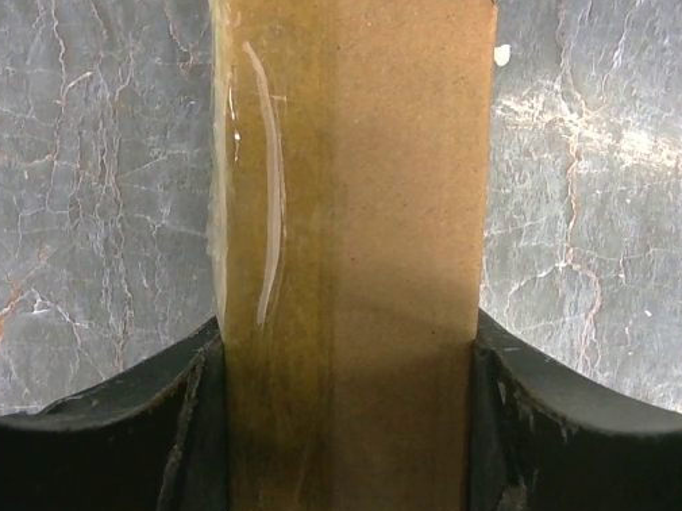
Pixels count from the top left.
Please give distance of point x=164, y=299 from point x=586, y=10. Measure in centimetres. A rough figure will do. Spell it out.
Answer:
eighteen centimetres
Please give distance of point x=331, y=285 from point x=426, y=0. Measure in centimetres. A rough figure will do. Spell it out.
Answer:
six centimetres
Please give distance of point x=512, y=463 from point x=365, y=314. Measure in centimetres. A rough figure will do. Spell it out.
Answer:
four centimetres
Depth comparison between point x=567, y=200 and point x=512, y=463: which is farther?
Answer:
point x=567, y=200
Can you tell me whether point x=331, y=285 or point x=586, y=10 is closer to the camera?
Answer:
point x=331, y=285
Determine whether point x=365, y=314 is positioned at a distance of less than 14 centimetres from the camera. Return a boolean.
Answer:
true
